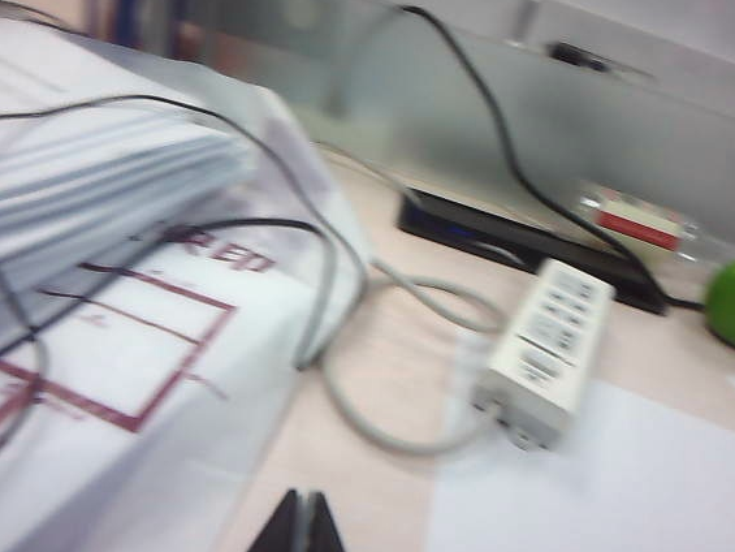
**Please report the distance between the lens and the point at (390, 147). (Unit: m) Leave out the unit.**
0.672

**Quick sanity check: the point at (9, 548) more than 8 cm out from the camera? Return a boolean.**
True

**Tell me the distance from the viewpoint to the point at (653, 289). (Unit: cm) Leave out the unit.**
56.6

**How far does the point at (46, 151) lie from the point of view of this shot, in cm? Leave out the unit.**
31.3

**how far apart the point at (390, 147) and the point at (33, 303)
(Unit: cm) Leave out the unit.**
45.6

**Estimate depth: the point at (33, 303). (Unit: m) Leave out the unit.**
0.290

